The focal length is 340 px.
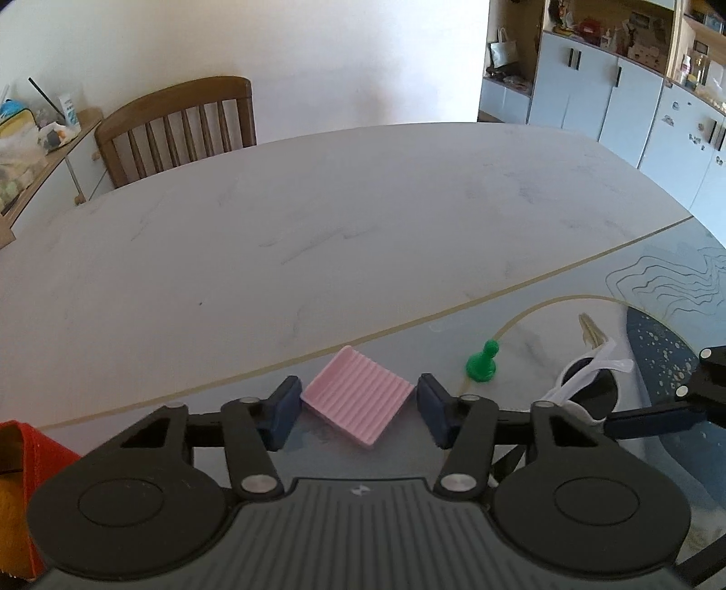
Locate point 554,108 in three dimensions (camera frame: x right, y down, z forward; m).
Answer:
(1.346, -1.345, 1.787)

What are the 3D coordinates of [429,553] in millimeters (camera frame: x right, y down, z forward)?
(10, 36, 39)

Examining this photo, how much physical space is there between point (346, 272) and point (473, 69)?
1.20 m

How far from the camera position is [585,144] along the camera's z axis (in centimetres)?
42.4

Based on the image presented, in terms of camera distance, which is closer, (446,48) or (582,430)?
(582,430)

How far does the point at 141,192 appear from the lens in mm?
312

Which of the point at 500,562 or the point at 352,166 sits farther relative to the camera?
the point at 352,166

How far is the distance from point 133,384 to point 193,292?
0.251ft

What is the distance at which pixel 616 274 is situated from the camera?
0.22m

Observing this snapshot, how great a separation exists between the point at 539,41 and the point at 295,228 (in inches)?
102.69

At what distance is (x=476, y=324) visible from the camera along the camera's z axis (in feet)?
0.63

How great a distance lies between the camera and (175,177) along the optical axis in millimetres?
327

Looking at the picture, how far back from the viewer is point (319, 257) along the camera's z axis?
0.760 ft

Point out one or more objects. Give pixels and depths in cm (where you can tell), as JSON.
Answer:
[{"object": "red box", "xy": [27, 477]}, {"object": "table", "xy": [363, 218], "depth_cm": 26.2}, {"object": "wooden chair", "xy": [175, 103], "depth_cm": 68.5}]

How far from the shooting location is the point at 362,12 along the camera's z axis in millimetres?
730

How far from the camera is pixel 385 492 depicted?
0.05 metres

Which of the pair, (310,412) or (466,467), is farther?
(310,412)

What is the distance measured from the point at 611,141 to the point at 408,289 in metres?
2.20
